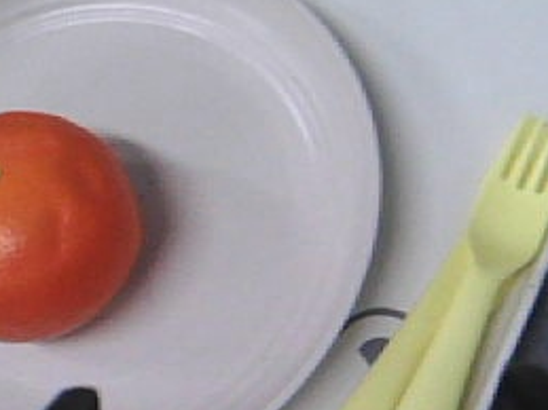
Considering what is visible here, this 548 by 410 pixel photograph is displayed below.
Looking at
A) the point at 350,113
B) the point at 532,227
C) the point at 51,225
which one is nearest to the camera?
the point at 51,225

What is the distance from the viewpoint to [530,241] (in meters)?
0.330

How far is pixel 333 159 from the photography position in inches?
14.18

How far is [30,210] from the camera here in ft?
0.974

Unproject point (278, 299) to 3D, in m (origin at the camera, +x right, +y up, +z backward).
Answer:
(0.001, -0.031, -0.342)

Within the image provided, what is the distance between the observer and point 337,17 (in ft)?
1.251

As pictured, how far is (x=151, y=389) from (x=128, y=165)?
81 millimetres

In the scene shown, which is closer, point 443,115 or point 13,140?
point 13,140

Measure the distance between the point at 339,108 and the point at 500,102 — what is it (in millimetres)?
56

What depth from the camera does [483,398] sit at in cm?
31.4

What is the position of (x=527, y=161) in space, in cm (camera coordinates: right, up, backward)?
(8.4, 1.4, -34.1)

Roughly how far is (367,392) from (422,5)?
5.71 inches

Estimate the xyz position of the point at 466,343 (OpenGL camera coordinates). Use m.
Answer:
(0.059, -0.042, -0.318)

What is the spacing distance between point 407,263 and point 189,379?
0.080m

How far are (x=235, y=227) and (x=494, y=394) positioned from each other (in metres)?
0.101

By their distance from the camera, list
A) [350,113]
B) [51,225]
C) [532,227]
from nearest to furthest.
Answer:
1. [51,225]
2. [532,227]
3. [350,113]

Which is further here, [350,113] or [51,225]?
[350,113]

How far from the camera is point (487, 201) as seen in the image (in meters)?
0.337

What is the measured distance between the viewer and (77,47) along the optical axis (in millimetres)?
386

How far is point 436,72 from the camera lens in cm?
36.9

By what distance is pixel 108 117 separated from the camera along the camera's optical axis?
0.375m

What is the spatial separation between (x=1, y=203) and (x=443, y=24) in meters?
0.172
